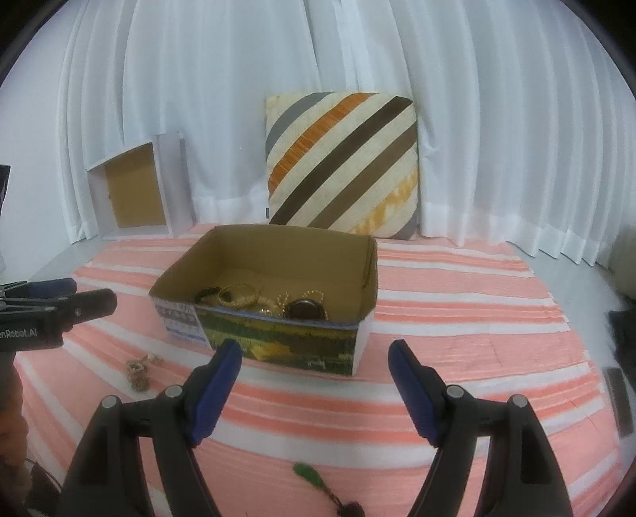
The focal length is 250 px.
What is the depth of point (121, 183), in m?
0.66
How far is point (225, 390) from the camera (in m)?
0.09
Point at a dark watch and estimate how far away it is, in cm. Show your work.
Pixel: (305, 308)
Endpoints: (284, 308), (324, 310)
Span in pixels = sqrt((324 - 284)^2 + (310 - 308)^2) = 40 px
True span: about 5.1 cm
Depth = focal length * true span / span in pixels = 250 * 5.1 / 40 = 31.9 cm
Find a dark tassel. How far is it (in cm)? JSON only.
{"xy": [314, 479], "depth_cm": 15.8}
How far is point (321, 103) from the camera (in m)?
0.49
